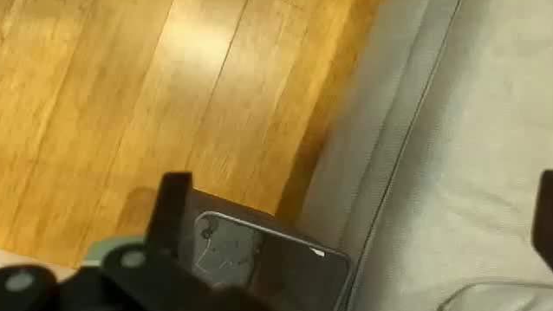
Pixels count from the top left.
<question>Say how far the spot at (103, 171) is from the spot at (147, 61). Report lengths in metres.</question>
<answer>Around 0.236 metres.</answer>
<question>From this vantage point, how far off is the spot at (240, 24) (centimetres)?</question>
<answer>The spot at (240, 24) sits about 127.2 centimetres away.</answer>
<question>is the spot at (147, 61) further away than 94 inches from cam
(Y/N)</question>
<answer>N</answer>
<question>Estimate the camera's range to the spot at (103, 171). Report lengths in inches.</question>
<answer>Looks like 49.2 inches.</answer>
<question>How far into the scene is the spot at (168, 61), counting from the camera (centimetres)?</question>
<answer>124.7 centimetres from the camera.</answer>
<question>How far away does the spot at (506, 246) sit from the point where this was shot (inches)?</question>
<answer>The camera is 37.8 inches from the spot at (506, 246).</answer>
